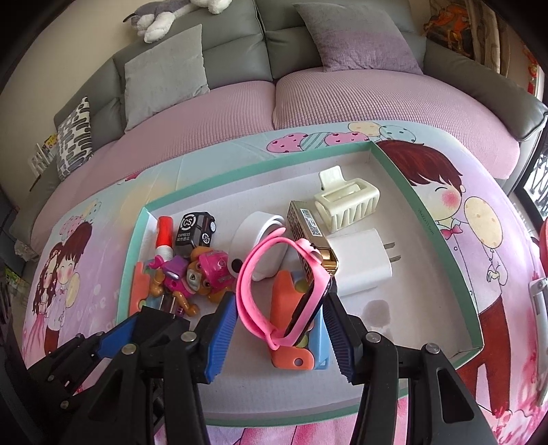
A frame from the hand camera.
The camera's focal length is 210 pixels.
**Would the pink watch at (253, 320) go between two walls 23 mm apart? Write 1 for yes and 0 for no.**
0

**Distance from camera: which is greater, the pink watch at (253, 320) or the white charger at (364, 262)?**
The more distant is the white charger.

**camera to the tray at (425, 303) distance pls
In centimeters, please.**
Roughly 13.1 cm from the viewpoint.

